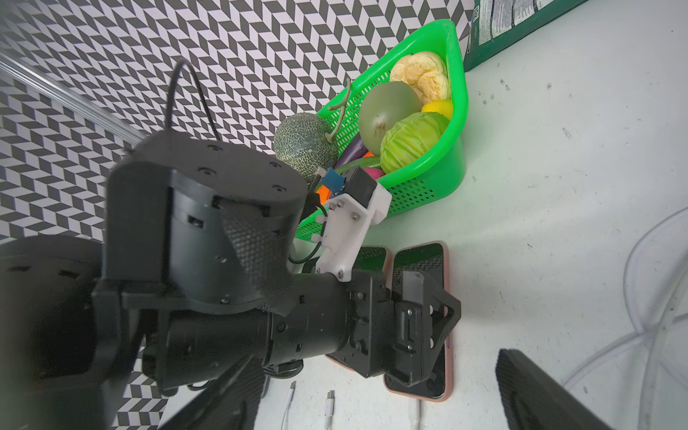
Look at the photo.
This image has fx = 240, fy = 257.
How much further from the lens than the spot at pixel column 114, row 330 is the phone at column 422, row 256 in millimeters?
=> Around 175 mm, I think.
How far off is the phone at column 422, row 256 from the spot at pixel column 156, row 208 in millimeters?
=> It's about 242 mm.
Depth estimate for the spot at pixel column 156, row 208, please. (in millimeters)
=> The camera is 89 mm from the spot at pixel column 156, row 208.
